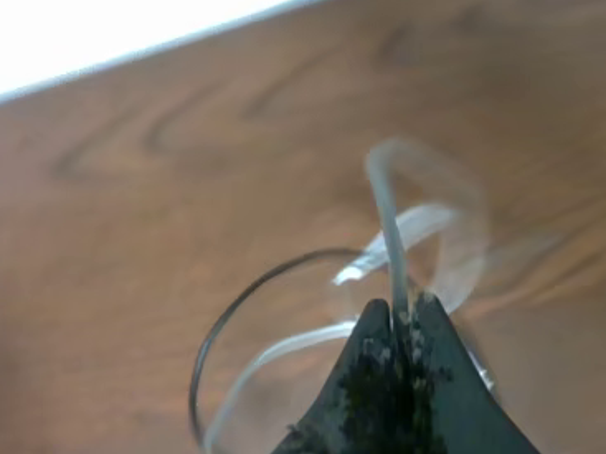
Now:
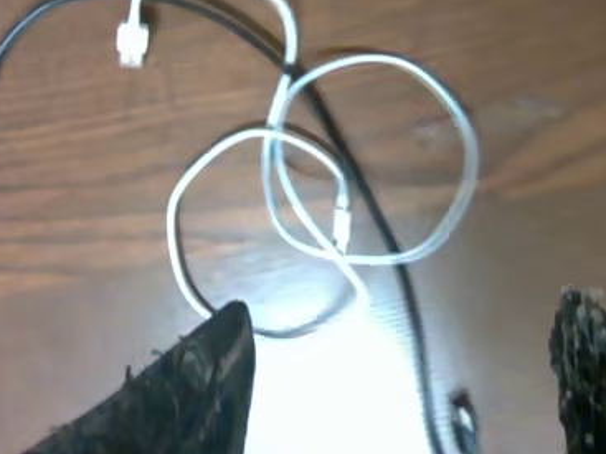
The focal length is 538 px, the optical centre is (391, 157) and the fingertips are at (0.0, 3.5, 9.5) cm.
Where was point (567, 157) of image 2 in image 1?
[569, 270]
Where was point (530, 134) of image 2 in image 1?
[541, 257]
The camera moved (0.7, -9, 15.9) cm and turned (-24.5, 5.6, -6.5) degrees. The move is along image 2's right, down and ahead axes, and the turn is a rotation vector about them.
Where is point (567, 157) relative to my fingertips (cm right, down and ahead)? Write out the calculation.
Match in image 1: (569, 270)
Lens distortion: small
Without the rotation = (569, 270) rotated by (24.5, -5.6, 6.5) degrees = (511, 53)
Disparity in y = 53 − 157 = -104 px
Pixels from centre = 53 − 157 = -104 px
Depth = (focal length × move down − pixels from centre × move ahead) ÷ disparity = (538 × (-9) − (-104) × 15.9) ÷ (-104) = (-4842 − (-1653.6)) ÷ (-104) = -3188.4 ÷ (-104) = 30.7 cm
Right of the camera = (x − centre x) × depth ÷ focal length = (567 − 391) × 30.7 ÷ 538 = 10.0 cm
Down from the camera = (y − centre y) × depth ÷ focal length = (157 − 157) × 30.7 ÷ 538 = 0.0 cm
From the fingertips = (right, down, depth) − fingertips = (10.0, 0.0, 30.7) − (0.0, 3.5, 9.5) = (10.0, -3.5, 21.2) cm
Would the fingertips close on that exact spot? no
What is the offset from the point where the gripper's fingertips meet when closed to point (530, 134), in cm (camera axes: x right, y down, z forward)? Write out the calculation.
Match in image 1: (541, 257)
Lens distortion: small
Without the rotation = (541, 257) rotated by (24.5, -5.6, 6.5) degrees = (487, 37)
Disparity in y = 37 − 134 = -97 px
Pixels from centre = 37 − 157 = -120 px
Depth = (focal length × move down − pixels from centre × move ahead) ÷ disparity = (538 × (-9) − (-120) × 15.9) ÷ (-97) = (-4842 − (-1908)) ÷ (-97) = -2934 ÷ (-97) = 30.2 cm
Right of the camera = (x − centre x) × depth ÷ focal length = (530 − 391) × 30.2 ÷ 538 = 7.8 cm
Down from the camera = (y − centre y) × depth ÷ focal length = (134 − 157) × 30.2 ÷ 538 = -1.3 cm
From the fingertips = (right, down, depth) − fingertips = (7.8, -1.3, 30.2) − (0.0, 3.5, 9.5) = (7.8, -4.8, 20.7) cm
Would the fingertips close on that exact spot? no
